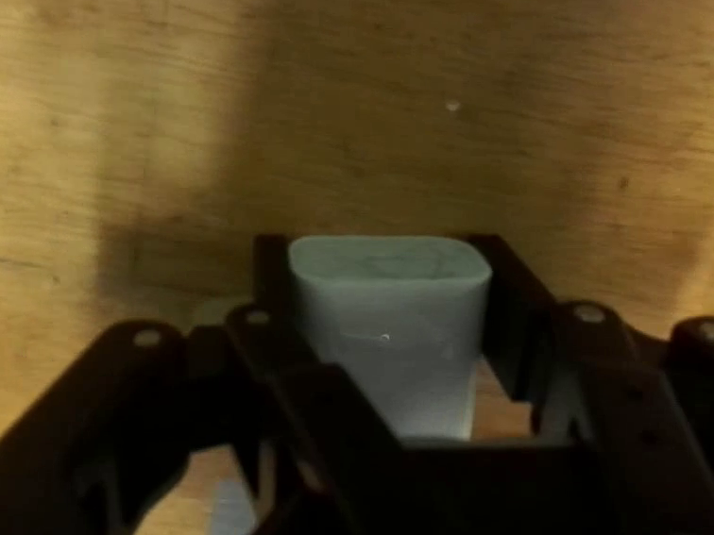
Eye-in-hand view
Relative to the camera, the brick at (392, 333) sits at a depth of 148 millimeters.
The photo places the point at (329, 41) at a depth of 149 millimeters.
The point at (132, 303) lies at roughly 167 millimeters from the camera.
